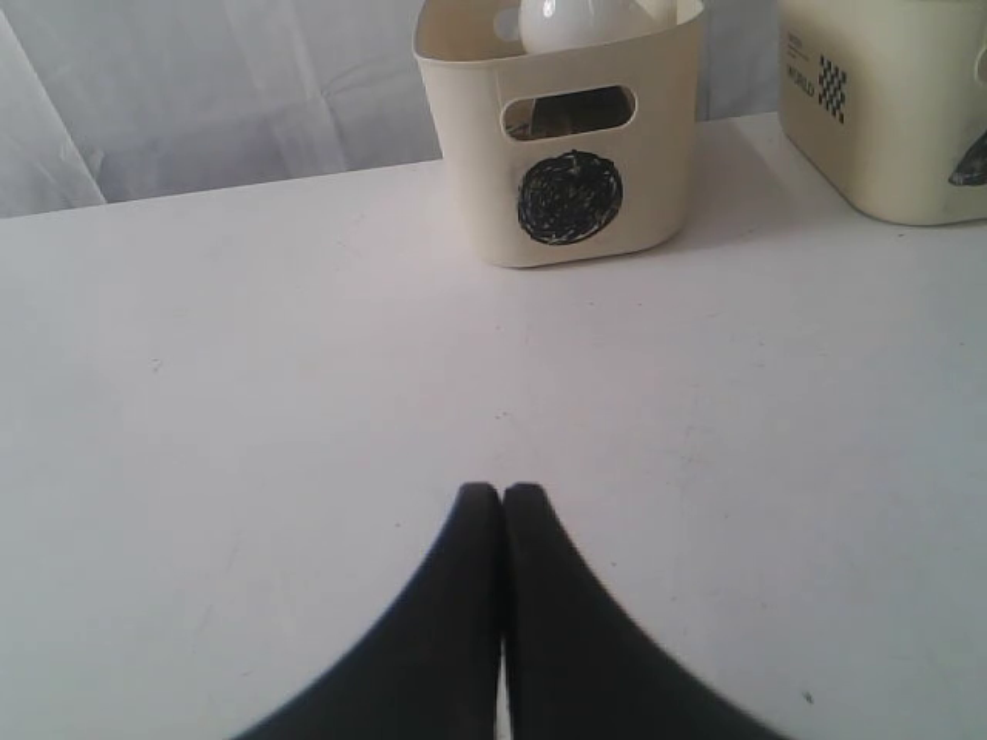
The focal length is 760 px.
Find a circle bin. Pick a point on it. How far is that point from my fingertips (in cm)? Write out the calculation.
Where the fingertips would meet: pixel (502, 538), depth: about 12.0 cm
Circle bin: pixel (566, 145), depth: about 45.0 cm
Forward = object depth - fingertip depth = 45.0 - 12.0 = 33.0 cm
Right of the fingertips: about 4.3 cm
Down from the fingertips: about -14.5 cm
Total distance = sqrt(forward^2 + right^2 + down^2) = sqrt(33.0^2 + 4.3^2 + (-14.5)^2) = 36.3 cm
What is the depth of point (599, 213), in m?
0.481
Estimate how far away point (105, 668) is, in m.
0.299
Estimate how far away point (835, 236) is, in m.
0.495
